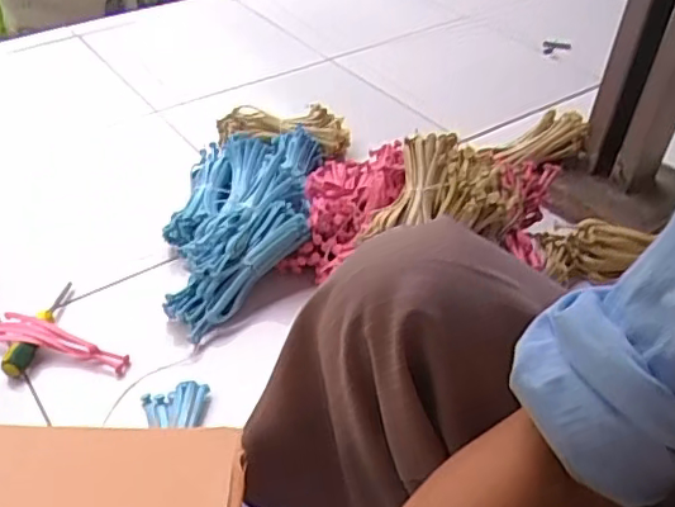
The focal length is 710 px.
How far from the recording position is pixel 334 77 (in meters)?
1.498

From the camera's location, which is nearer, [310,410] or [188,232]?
[310,410]

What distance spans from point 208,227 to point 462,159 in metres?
0.329

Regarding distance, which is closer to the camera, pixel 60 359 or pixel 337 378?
pixel 337 378

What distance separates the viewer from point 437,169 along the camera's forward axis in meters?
0.841

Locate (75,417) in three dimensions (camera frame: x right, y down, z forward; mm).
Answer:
(-293, 183, 779)

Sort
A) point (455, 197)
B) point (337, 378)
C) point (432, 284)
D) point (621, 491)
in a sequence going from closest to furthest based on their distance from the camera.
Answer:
point (621, 491) → point (432, 284) → point (337, 378) → point (455, 197)

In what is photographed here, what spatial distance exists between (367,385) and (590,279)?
0.625 m

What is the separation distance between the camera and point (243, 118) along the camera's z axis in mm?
1130

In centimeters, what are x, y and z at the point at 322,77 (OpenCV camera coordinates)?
(-3.2, -36.3, 146.2)

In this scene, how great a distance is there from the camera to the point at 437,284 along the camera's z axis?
359mm

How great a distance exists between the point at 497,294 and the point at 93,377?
590 mm

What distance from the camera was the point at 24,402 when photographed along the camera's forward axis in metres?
0.790

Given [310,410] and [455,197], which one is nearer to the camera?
[310,410]

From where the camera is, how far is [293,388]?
0.452m

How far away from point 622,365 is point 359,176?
0.743m

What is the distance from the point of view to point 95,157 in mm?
1282

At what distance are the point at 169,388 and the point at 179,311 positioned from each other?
10.3 centimetres

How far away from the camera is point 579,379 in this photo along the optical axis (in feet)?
0.930

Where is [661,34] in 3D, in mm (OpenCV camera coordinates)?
(410, -277, 912)

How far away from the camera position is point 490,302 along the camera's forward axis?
0.364 m

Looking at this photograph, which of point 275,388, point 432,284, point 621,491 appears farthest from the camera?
point 275,388

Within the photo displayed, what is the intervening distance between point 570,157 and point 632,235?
0.155 meters
